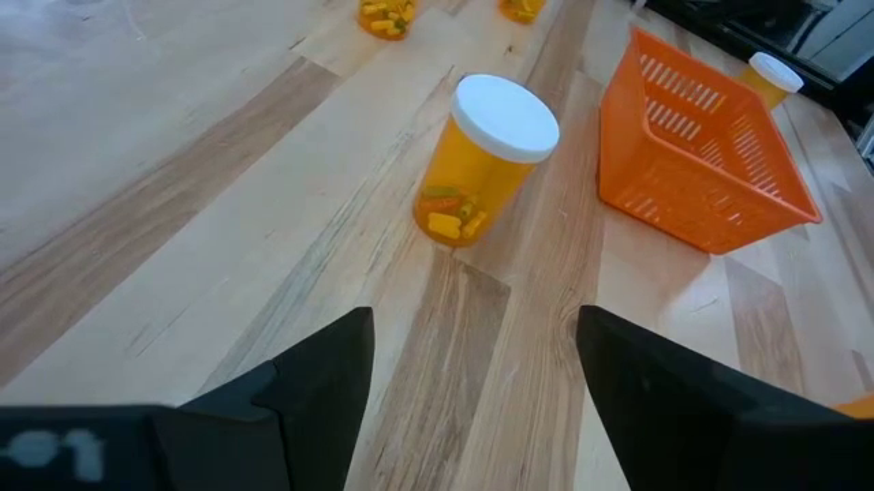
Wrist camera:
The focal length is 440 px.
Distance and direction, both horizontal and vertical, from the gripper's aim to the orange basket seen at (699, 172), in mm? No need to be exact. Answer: 128 millimetres right; 14 millimetres up
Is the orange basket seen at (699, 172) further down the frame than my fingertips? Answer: No
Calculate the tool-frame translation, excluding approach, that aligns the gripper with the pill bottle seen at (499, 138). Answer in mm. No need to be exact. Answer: 11 millimetres right; 39 millimetres up
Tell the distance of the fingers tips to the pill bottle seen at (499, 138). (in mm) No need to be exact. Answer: Around 79 millimetres
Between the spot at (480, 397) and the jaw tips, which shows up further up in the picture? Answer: The jaw tips
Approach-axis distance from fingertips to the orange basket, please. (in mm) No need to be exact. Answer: Around 139 millimetres
